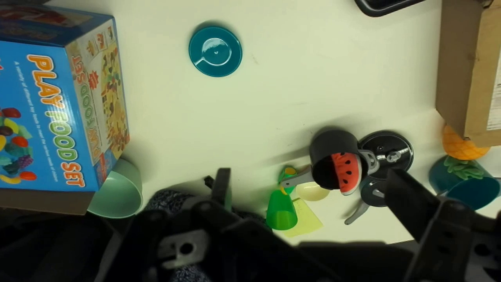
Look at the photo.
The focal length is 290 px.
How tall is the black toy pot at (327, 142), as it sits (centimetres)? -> ~9.0 cm.
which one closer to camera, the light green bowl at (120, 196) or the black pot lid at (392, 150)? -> The black pot lid.
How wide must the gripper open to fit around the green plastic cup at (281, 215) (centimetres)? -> ~6.7 cm.
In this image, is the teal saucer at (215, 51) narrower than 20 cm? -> Yep.
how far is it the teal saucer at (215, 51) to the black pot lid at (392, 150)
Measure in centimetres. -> ~43.2 cm.
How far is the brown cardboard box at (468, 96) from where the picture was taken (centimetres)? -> ~45.8 cm.
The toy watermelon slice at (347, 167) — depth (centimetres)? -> ~59.5 cm.
